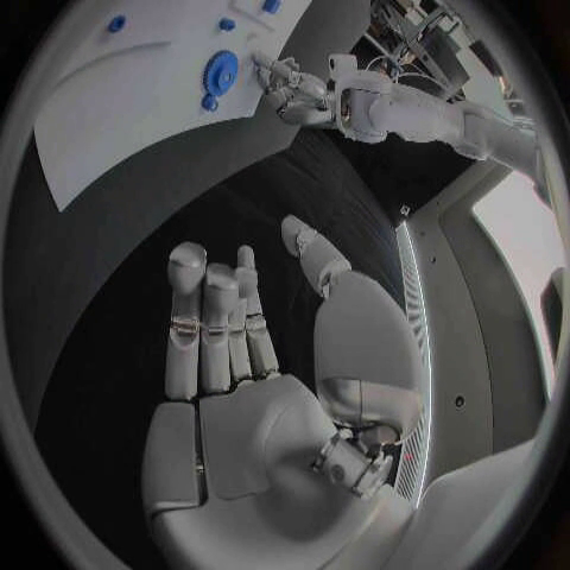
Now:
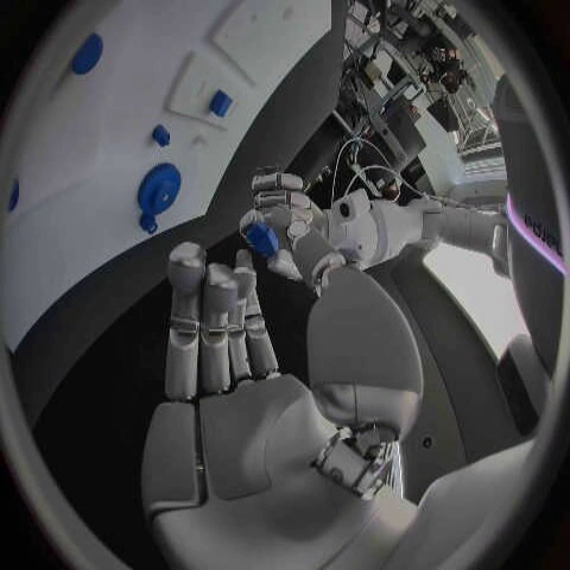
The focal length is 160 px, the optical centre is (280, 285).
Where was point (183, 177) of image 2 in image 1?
[240, 66]
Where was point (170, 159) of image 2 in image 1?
[231, 47]
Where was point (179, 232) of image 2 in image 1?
[232, 129]
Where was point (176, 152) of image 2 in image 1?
[235, 42]
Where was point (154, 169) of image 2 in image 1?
[218, 53]
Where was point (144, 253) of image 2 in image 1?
[201, 141]
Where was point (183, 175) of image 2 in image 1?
[240, 63]
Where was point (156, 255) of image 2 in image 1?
[210, 149]
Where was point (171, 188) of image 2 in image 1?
[232, 69]
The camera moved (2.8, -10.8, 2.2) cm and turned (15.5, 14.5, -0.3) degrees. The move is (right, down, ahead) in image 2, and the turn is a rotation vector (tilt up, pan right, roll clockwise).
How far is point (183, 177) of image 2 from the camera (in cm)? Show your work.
In image 1: (240, 66)
Lens distortion: too large to triangulate
Depth ≈ 18.4 cm
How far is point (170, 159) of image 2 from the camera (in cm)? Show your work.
In image 1: (231, 47)
Lens distortion: too large to triangulate
Depth ≈ 14.0 cm
